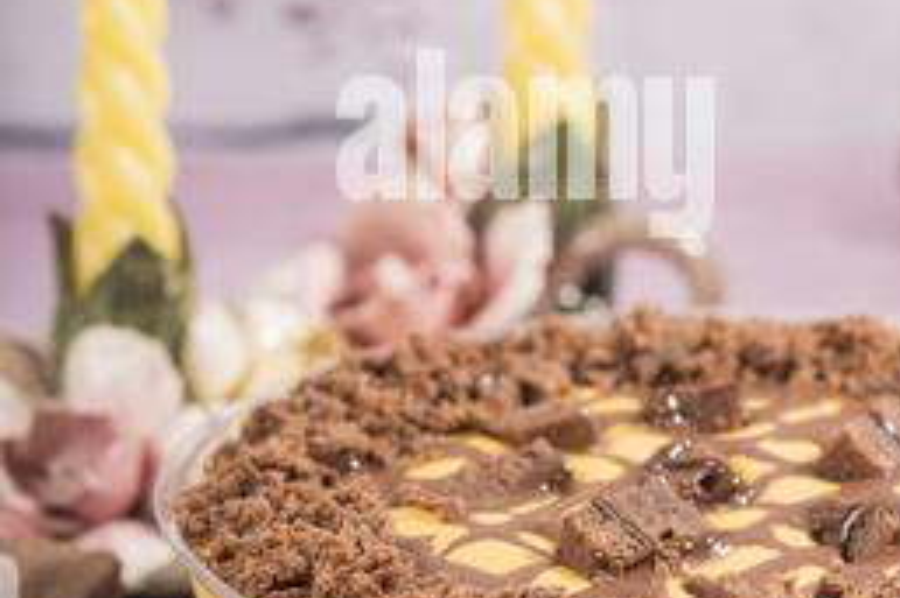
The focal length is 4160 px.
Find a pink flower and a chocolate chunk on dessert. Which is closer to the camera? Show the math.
Pink flower: pixel (404, 271), depth ≈ 108.8 cm
Chocolate chunk on dessert: pixel (880, 529), depth ≈ 87.2 cm
Depths: 87.2 < 108.8
Closer to the camera: chocolate chunk on dessert
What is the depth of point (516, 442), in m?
0.947
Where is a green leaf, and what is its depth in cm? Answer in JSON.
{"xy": [562, 187], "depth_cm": 110.5}
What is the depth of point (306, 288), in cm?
108.8
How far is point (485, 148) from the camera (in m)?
1.123
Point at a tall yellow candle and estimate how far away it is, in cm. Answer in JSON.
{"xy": [124, 29], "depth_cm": 106.1}
